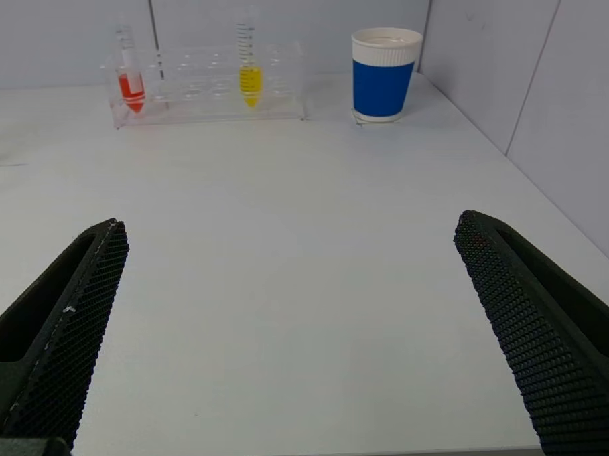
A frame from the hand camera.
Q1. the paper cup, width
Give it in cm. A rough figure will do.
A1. 6 centimeters.

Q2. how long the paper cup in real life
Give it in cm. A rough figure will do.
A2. 11 centimeters.

